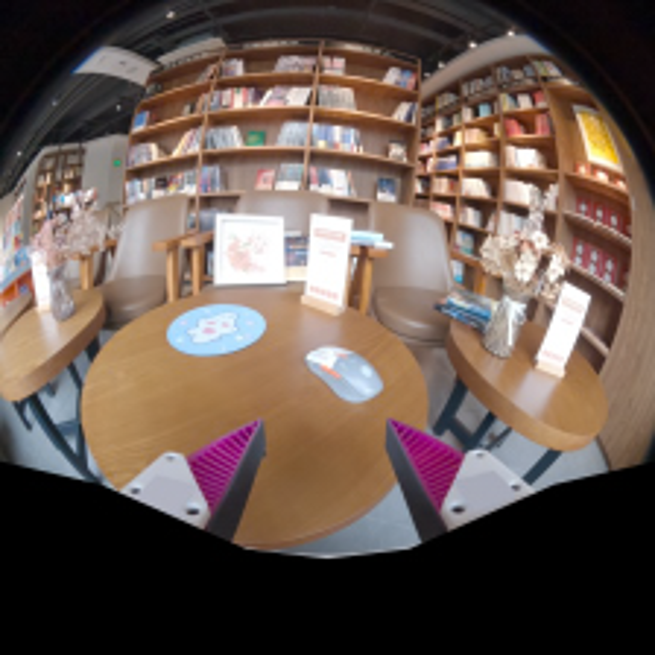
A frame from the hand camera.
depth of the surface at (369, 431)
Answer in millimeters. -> The depth is 298 millimeters.
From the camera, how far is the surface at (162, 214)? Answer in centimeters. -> The depth is 100.1 centimeters.
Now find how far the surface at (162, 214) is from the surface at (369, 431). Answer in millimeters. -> It comes to 1331 millimeters.
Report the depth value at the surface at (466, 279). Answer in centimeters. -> The camera is 279.4 centimeters from the surface at (466, 279).
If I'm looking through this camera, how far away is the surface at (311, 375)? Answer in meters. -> Estimated at 0.384 meters.
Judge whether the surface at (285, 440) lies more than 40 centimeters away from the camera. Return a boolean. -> False
